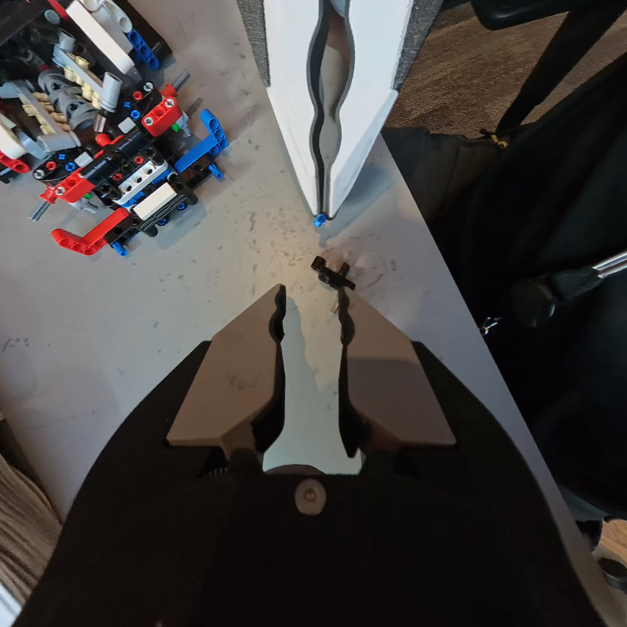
Q1. the depth at the grey table seen at x=169, y=322? Answer in a sentence.
A1. That's 17.1 cm.

Q2. Pick the nearer of the pin seen at x=319, y=220 and the point at x=217, y=48. Tell me briefly.
A2. The pin seen at x=319, y=220, it seems.

Q3. Estimate the camera's range to the black bag seen at x=542, y=203. Tell me briefly.
A3. Somewhere near 15.9 cm.

